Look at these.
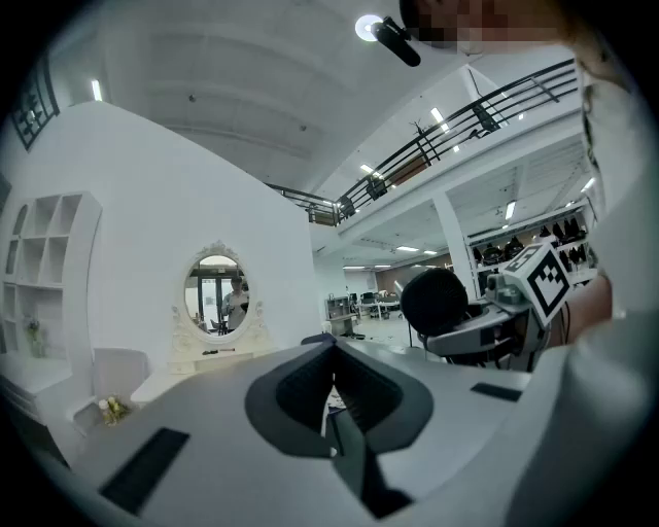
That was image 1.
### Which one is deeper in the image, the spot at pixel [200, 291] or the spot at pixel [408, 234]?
The spot at pixel [408, 234]

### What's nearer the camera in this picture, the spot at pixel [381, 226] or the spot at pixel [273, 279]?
The spot at pixel [273, 279]

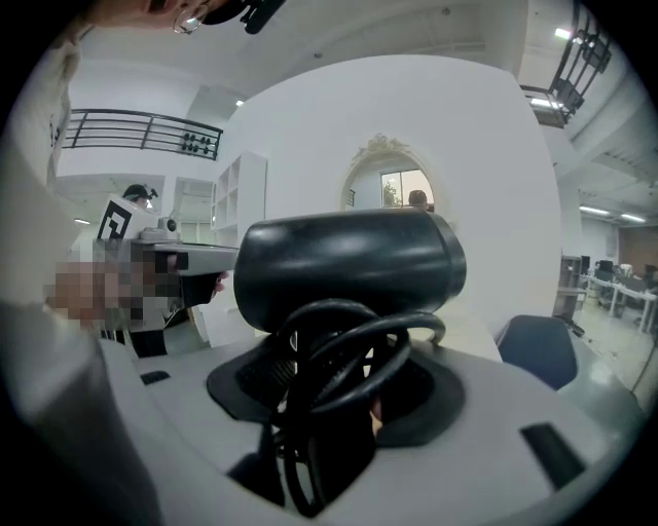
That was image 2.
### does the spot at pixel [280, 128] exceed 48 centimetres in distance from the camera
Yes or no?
Yes

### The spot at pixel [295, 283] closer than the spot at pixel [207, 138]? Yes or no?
Yes

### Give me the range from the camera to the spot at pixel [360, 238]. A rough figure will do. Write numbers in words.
Nine centimetres

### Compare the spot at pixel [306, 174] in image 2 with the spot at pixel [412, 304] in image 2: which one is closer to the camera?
The spot at pixel [412, 304] in image 2

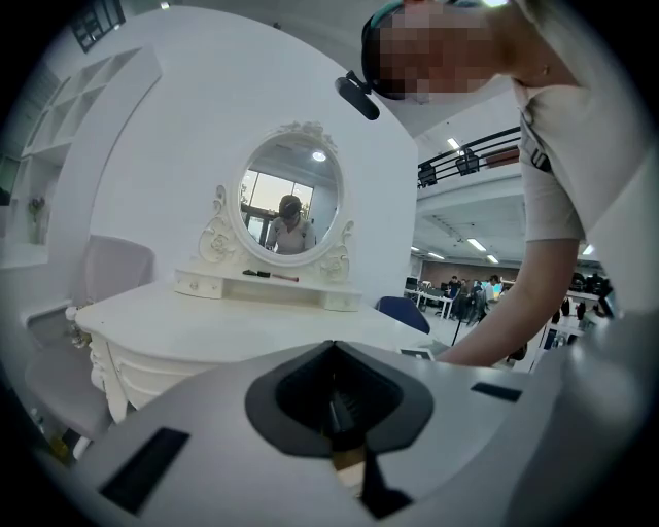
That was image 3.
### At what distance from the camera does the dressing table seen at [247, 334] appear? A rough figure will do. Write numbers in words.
Thirty-one centimetres

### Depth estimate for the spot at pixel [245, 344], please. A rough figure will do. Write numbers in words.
Twenty-seven centimetres

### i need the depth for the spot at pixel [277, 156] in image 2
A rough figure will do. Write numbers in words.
One hundred twelve centimetres

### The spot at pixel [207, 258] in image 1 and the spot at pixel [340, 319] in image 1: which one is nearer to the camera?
The spot at pixel [207, 258] in image 1

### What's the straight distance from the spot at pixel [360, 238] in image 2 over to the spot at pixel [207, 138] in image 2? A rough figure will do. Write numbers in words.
Four hundred twenty-two centimetres

